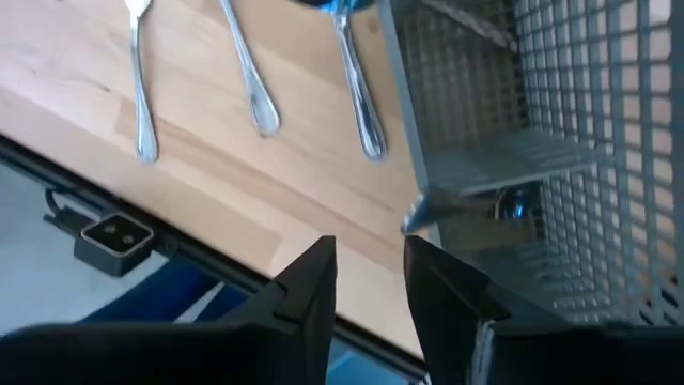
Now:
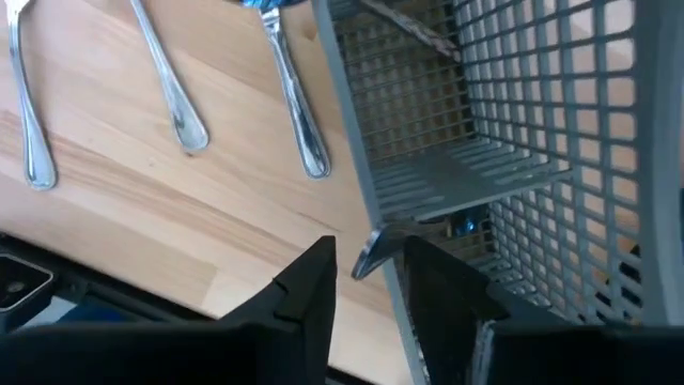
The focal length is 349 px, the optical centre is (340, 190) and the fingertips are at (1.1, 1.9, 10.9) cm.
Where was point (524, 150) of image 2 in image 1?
[574, 136]
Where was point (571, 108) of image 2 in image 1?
[616, 95]
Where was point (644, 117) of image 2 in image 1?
[678, 102]
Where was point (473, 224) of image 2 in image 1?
[523, 209]
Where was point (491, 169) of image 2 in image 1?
[537, 152]
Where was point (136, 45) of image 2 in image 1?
[224, 40]
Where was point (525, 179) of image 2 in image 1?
[569, 161]
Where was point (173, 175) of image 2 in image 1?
[249, 153]
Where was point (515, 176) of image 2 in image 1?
[560, 159]
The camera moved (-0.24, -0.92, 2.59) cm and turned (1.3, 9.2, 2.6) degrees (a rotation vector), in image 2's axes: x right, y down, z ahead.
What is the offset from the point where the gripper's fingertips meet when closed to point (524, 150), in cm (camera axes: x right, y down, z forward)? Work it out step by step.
In image 1: (574, 136)
Lens distortion: small
Corrected for the turn = (574, 136) rotated by (-1.3, -9.2, -2.6) degrees = (497, 140)
Parallax in x = 497 - 524 = -27 px
Pixels from centre = 497 - 340 = 157 px
Depth = (focal length · move right - pixels from centre · move ahead) / parallax = (349 · (-0.24) - 157 · 2.59) / (-27) = (-83.76 - 406.63) / (-27) = -490.39 / (-27) = 18.2 cm
Right of the camera = (x - centre x) · depth / focal length = (524 - 340) · 18.2 / 349 = 9.6 cm
Down from the camera = (y - centre y) · depth / focal length = (150 - 190) · 18.2 / 349 = -2.1 cm
Offset = (right, down, depth) - fingertips = (9.6, -2.1, 18.2) - (1.1, 1.9, 10.9) = (8.5, -4.0, 7.3) cm
Between the fingers? no
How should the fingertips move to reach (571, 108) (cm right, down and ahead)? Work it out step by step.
In image 1: (616, 95)
Lens distortion: small
Corrected for the turn = (616, 95) rotated by (-1.3, -9.2, -2.6) degrees = (530, 103)
Parallax in x = 530 - 571 = -41 px
Pixels from centre = 530 - 340 = 190 px
Depth = (focal length · move right - pixels from centre · move ahead) / parallax = (349 · (-0.24) - 190 · 2.59) / (-41) = (-83.76 - 492.1) / (-41) = -575.86 / (-41) = 14.0 cm
Right of the camera = (x - centre x) · depth / focal length = (571 - 340) · 14.0 / 349 = 9.3 cm
Down from the camera = (y - centre y) · depth / focal length = (108 - 190) · 14.0 / 349 = -3.3 cm
Offset = (right, down, depth) - fingertips = (9.3, -3.3, 14.0) - (1.1, 1.9, 10.9) = (8.2, -5.2, 3.1) cm
Between the fingers? no
